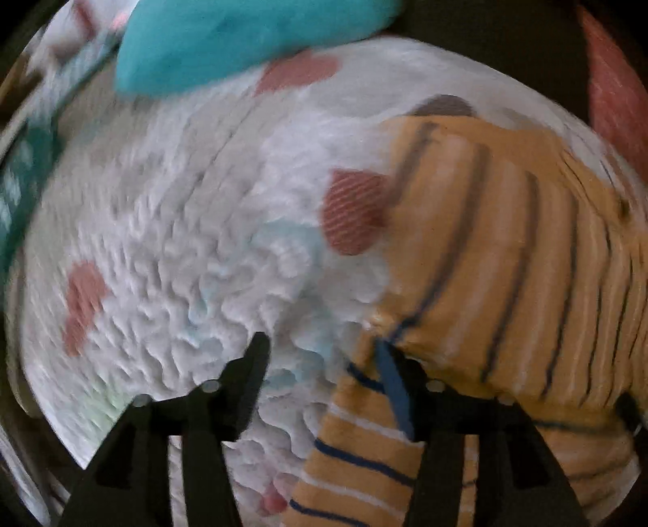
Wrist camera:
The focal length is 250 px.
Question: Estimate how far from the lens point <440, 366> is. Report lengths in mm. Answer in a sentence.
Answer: Point <440, 366> sits 106 millimeters from the camera.

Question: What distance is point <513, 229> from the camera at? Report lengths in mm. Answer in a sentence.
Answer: The photo places point <513, 229> at a depth of 117 millimeters.

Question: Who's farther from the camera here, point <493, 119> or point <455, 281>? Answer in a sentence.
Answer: Between point <493, 119> and point <455, 281>, the object deeper in the scene is point <493, 119>.

